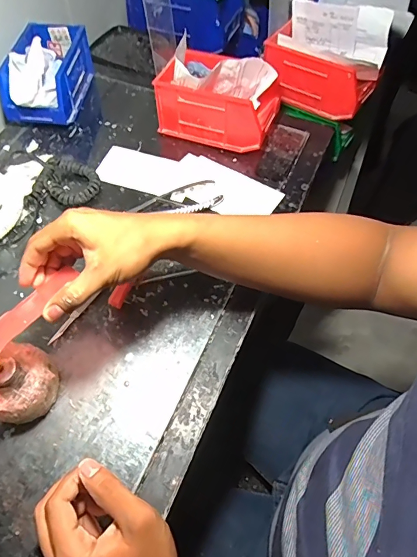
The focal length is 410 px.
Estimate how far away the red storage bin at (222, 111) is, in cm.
62.1
